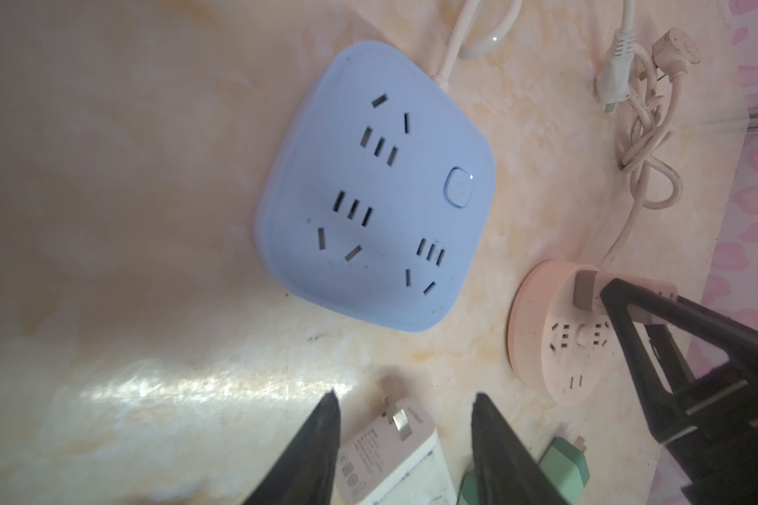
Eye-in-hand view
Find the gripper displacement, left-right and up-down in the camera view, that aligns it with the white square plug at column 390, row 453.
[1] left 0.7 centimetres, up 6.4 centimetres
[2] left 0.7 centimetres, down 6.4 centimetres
[2]
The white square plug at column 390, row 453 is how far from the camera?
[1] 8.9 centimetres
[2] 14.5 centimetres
[2]
